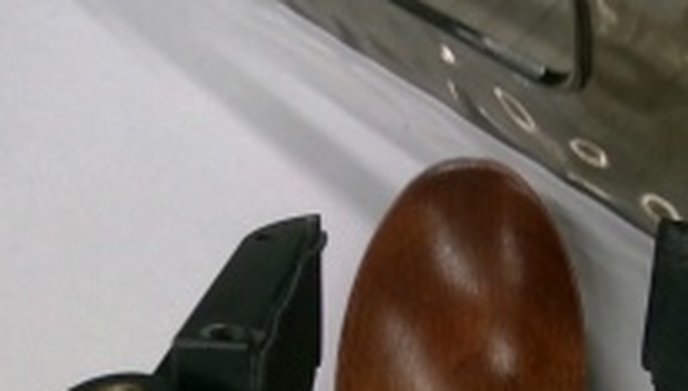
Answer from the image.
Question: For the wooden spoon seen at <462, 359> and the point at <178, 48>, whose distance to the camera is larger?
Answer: The point at <178, 48> is deeper.

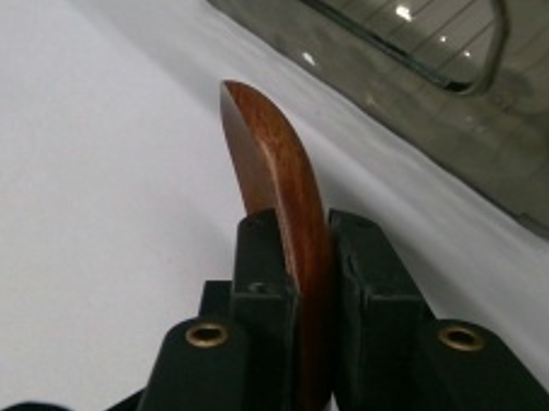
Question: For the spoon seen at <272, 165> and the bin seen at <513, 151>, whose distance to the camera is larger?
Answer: The bin is deeper.

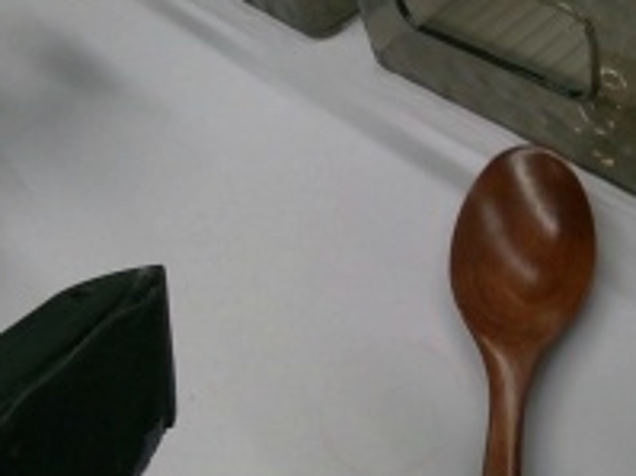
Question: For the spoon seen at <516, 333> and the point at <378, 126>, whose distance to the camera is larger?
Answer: The point at <378, 126> is deeper.

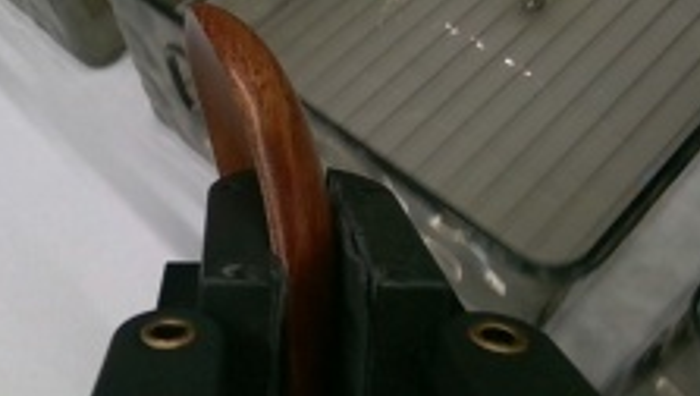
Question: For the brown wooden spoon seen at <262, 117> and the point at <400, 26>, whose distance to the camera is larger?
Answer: The point at <400, 26> is deeper.

